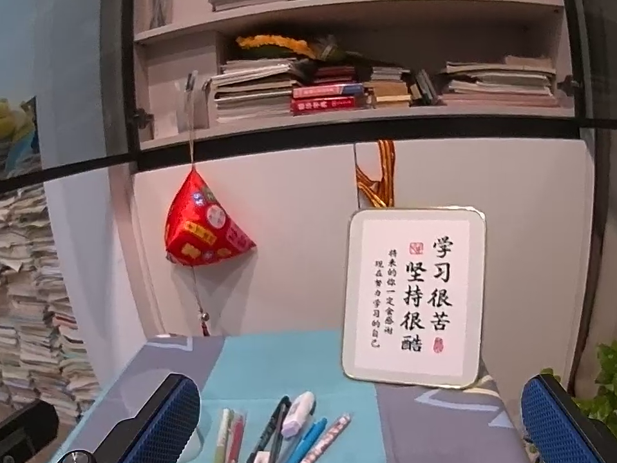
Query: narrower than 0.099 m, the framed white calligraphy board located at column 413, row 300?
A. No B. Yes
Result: A.
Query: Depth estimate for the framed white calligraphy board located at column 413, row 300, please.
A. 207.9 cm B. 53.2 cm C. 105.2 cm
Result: B.
